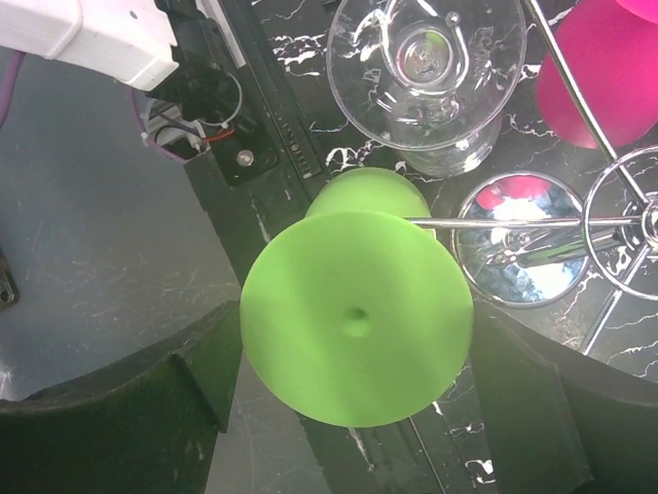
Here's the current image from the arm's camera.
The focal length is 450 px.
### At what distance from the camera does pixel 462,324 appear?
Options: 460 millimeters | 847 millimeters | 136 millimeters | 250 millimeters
136 millimeters

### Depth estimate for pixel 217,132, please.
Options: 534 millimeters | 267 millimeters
534 millimeters

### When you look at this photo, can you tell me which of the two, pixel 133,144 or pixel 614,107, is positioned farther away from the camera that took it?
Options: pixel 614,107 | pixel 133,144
pixel 133,144

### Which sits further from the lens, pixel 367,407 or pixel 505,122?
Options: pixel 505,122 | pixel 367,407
pixel 505,122

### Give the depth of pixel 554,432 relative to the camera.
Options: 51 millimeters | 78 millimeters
78 millimeters

